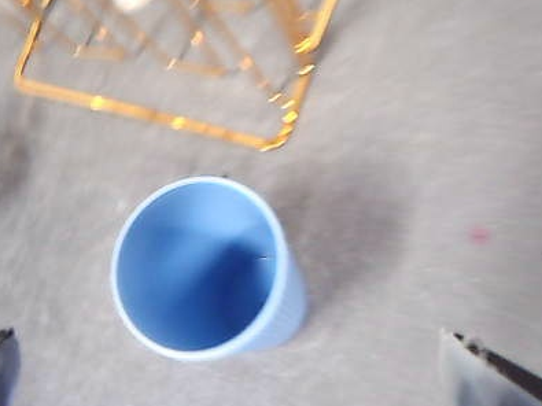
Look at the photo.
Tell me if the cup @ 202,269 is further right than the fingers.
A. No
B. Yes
A
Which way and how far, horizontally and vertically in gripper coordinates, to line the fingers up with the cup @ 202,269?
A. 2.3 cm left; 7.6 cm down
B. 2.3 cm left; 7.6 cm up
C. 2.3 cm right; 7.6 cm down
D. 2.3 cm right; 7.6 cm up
A
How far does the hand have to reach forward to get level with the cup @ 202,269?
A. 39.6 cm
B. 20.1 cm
B
